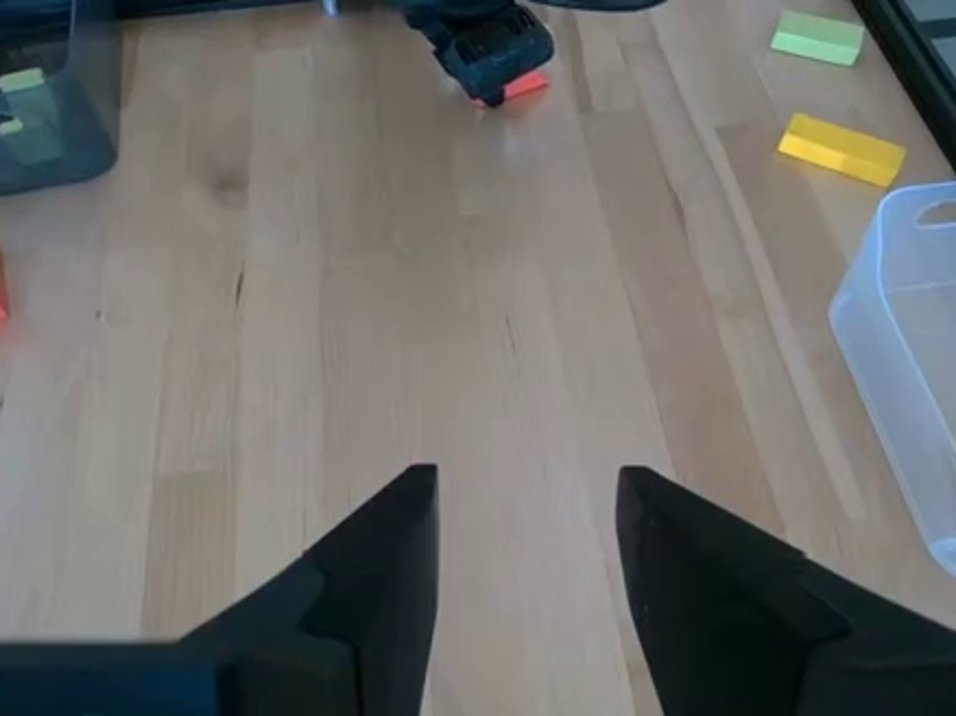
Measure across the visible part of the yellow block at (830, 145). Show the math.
True size: about 7.4 cm
Opposite edges: (786, 131), (898, 168)
Size in pixels = sqrt((898 - 786)^2 + (168 - 131)^2) = 118 px
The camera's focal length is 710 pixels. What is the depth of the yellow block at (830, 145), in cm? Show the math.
Depth = focal length * true size / size in pixels = 710 * 7.4 / 118 = 44.5 cm
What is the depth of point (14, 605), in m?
0.357
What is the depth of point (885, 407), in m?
0.378
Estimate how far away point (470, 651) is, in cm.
34.2
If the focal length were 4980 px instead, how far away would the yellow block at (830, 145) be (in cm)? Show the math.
Depth = focal length * true size / size in pixels = 4980 * 7.4 / 118 = 312.3 cm
